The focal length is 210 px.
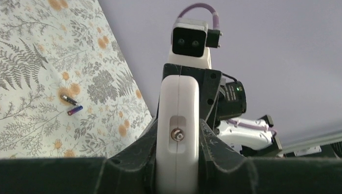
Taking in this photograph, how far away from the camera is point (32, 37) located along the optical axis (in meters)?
0.485

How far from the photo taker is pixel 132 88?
0.831 meters

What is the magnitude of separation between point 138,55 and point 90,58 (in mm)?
249

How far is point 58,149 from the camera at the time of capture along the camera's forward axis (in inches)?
17.83

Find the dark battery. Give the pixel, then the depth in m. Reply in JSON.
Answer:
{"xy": [68, 98], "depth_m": 0.514}

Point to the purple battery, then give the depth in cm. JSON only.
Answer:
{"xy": [75, 109], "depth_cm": 52.4}

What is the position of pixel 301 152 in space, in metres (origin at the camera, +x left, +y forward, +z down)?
(-0.594, 0.911, 0.251)

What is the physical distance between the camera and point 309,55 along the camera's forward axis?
0.714m

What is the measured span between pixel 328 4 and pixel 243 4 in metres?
0.274

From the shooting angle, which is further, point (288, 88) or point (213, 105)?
point (288, 88)

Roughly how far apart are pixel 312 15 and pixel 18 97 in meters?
0.856

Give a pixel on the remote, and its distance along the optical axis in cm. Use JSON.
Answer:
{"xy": [177, 123], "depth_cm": 8.7}

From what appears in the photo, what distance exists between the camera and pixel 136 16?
0.818 meters

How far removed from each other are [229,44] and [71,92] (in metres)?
0.553

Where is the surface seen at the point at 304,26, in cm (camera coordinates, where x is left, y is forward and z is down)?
(-46.3, 68.8, -24.3)

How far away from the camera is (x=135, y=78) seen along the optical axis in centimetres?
89.9

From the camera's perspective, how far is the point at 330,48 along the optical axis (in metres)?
0.690

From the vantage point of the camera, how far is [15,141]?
38.2cm

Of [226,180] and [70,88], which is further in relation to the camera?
[70,88]
